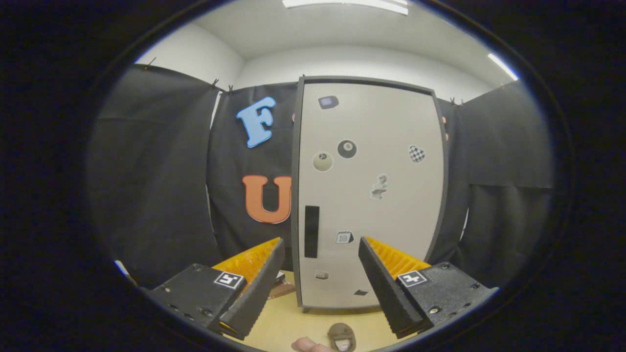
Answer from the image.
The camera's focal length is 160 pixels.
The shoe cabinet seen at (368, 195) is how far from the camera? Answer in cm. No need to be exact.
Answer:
The camera is 34 cm from the shoe cabinet seen at (368, 195).
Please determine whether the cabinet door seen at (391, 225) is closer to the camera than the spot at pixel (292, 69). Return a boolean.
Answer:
True
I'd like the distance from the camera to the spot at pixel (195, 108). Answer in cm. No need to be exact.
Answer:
Somewhere near 71 cm.
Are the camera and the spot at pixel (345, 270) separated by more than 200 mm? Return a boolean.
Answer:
True
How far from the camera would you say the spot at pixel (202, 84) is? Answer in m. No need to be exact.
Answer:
It's 0.70 m away.
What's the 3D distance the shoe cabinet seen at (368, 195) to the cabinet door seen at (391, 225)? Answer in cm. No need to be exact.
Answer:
Somewhere around 10 cm.
